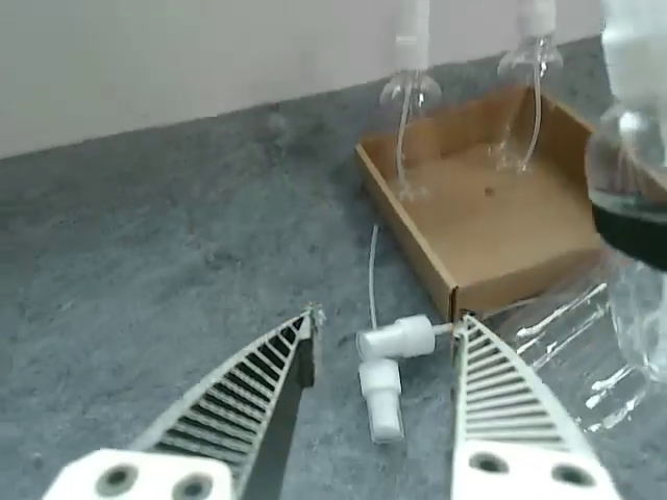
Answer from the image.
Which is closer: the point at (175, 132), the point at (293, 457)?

the point at (293, 457)

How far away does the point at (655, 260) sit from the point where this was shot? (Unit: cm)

11.7 centimetres

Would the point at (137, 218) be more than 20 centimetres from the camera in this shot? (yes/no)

yes

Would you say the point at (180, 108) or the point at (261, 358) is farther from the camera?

the point at (180, 108)

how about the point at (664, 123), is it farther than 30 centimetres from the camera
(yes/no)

no

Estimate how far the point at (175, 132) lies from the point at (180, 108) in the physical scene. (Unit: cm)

2.5 centimetres

